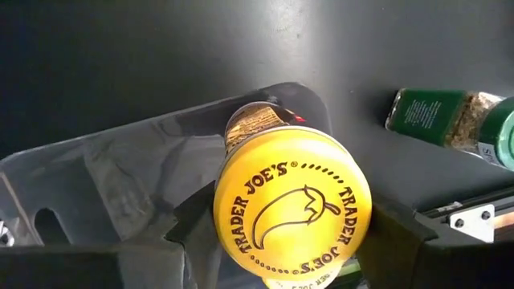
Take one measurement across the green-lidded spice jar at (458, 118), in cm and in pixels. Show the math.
Real size ≈ 4.0 cm
Endpoints: (449, 147), (467, 91)
Size in the image = √((467 − 449)² + (147 − 91)²) = 59 px
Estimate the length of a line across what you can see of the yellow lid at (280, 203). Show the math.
Real size ≈ 4.7 cm
Endpoints: (214, 203), (370, 203)
Size in the image = 370 − 214 = 156 px
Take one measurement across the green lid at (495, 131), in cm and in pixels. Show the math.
Real size ≈ 3.5 cm
Endpoints: (495, 106), (495, 164)
Size in the image = 164 − 106 = 58 px
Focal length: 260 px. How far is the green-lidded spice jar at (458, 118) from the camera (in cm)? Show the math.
Depth = focal length × real size ÷ size in the image = 260 × 4.0 ÷ 59 = 17.6 cm
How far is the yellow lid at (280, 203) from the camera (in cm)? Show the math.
Depth = focal length × real size ÷ size in the image = 260 × 4.7 ÷ 156 = 7.8 cm
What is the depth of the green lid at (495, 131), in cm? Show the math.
Depth = focal length × real size ÷ size in the image = 260 × 3.5 ÷ 58 = 15.7 cm
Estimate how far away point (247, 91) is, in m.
0.225
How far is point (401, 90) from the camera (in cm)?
23.9
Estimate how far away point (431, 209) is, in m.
0.284
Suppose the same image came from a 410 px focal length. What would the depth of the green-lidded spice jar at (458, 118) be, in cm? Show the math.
Depth = focal length × real size ÷ size in the image = 410 × 4.0 ÷ 59 = 27.8 cm
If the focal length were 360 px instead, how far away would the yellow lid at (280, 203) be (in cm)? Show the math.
Depth = focal length × real size ÷ size in the image = 360 × 4.7 ÷ 156 = 10.8 cm
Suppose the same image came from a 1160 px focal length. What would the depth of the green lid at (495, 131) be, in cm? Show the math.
Depth = focal length × real size ÷ size in the image = 1160 × 3.5 ÷ 58 = 70.0 cm
